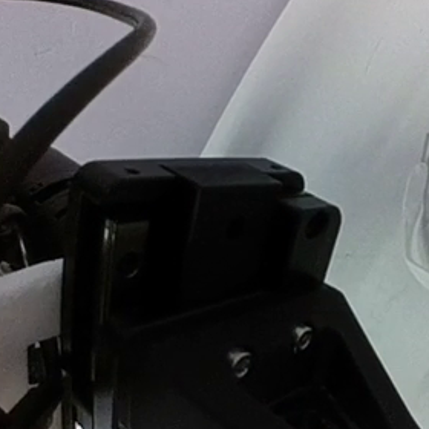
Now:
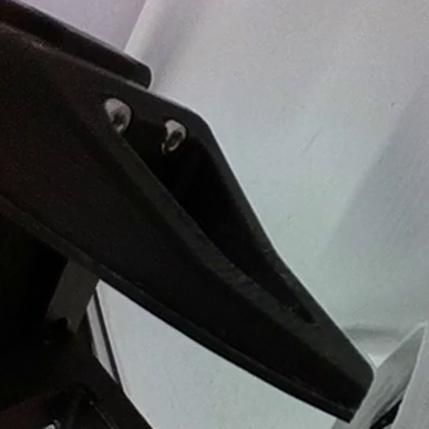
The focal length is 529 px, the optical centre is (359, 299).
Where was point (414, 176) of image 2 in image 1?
out of view
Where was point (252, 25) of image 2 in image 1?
[361, 118]
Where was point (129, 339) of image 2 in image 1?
hidden
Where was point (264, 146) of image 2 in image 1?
[378, 224]
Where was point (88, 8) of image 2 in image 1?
[182, 91]
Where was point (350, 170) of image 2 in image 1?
out of view
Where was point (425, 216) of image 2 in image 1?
out of view
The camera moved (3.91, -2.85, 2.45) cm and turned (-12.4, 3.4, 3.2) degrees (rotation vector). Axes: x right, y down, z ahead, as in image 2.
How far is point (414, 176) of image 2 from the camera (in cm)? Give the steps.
In image 1: out of view, so can't triangulate
Depth ≈ 19.2 cm
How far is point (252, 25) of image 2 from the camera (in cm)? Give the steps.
In image 1: (361, 118)
Lens distortion: too large to triangulate
Depth ≈ 29.4 cm
